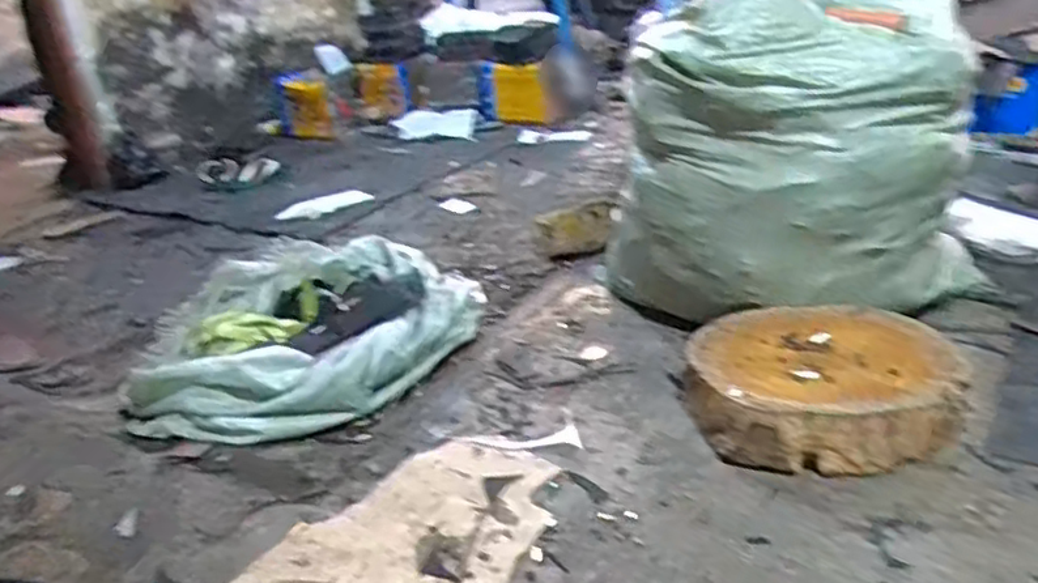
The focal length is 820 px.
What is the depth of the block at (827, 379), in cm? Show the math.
Opposite edges: (680, 388), (970, 388)
Real span ≈ 42.1 cm
Span in pixels = 970 - 680 = 290 px
Distance from the camera = focal length × real span / span in pixels = 820 × 42.1 / 290 = 119.0 cm
